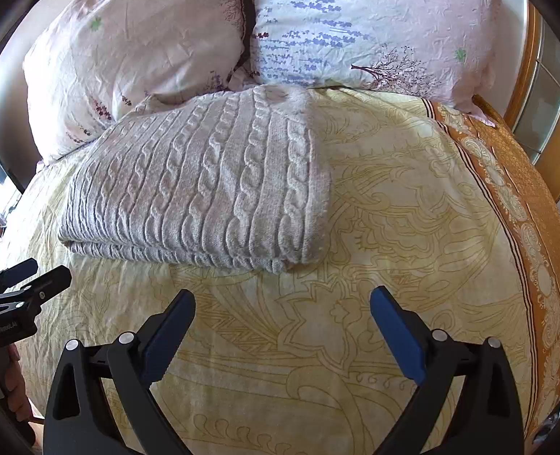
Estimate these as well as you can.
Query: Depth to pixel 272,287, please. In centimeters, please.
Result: approx. 13.2 centimeters
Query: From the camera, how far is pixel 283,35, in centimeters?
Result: approx. 22.3 centimeters
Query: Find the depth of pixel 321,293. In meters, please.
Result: approx. 0.127 meters
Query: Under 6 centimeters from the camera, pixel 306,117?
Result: no
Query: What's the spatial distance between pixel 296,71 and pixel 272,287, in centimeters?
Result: approx. 28.8 centimeters
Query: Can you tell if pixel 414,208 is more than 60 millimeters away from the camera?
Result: yes
